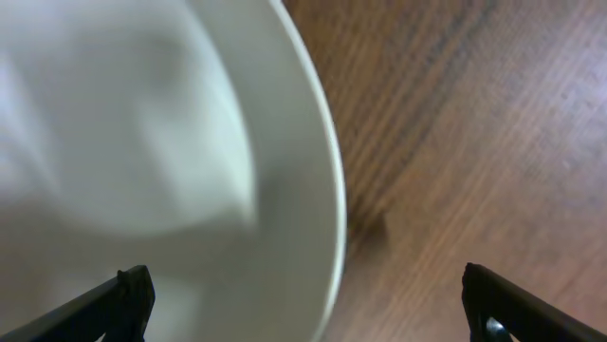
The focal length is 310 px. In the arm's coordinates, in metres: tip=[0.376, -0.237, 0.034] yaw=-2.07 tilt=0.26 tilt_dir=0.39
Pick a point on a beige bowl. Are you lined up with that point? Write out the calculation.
Beige bowl: pixel (142, 142)
Going straight down, the gripper lands at: (302, 276)
Error right in the picture ~ -0.082 m
Error up in the picture ~ 0.033 m
Picture right, in the arm's axes = (cos(yaw), sin(yaw)) = (cos(-2.07), sin(-2.07)) = (-0.479, -0.878)
Picture up, in the arm's axes = (-sin(yaw), cos(yaw)) = (0.878, -0.479)
Move = error right * picture right + error up * picture up = -0.082 * (-0.479, -0.878) + 0.033 * (0.878, -0.479) = (0.068, 0.056) m
New position = tip + move = (0.376, -0.237) + (0.068, 0.056) = (0.444, -0.181) m
Distance to move = sqrt(0.068**2 + 0.056**2) = 0.088 m
Lined up (within 0.02 m)? 0.088 >= 0.02, so no
